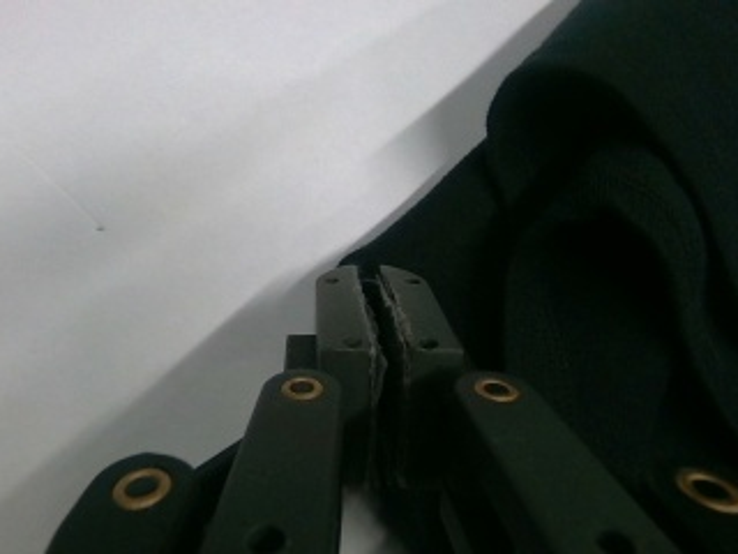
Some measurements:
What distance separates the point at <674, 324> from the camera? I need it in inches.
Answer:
Approximately 4 in
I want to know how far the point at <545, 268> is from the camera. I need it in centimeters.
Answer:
Approximately 12 cm
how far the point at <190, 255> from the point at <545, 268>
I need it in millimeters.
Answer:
Approximately 82 mm
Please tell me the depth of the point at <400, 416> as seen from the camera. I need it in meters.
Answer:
Approximately 0.08 m
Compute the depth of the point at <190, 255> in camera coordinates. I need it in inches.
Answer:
Approximately 4 in
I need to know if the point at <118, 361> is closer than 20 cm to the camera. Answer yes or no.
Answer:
Yes
